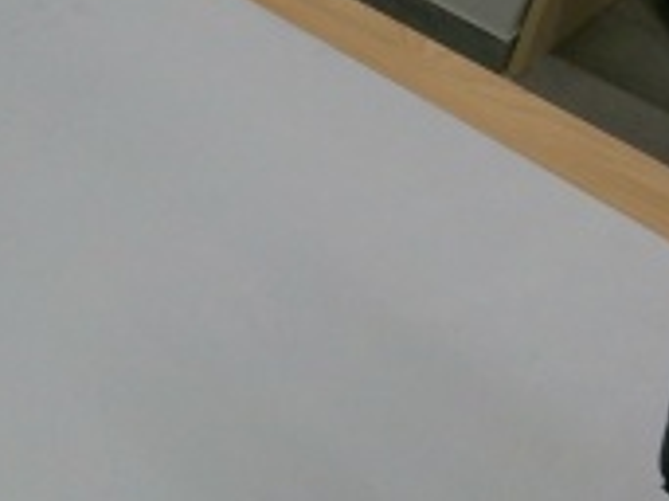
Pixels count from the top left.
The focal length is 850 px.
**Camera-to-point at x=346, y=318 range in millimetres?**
378 mm.

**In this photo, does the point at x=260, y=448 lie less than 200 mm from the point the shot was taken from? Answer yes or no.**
No.

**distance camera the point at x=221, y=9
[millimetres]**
537 mm.

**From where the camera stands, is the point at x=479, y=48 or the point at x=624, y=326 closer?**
The point at x=624, y=326.

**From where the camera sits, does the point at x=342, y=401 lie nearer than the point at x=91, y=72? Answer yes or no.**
Yes.

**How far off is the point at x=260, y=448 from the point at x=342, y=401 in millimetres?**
42 mm.

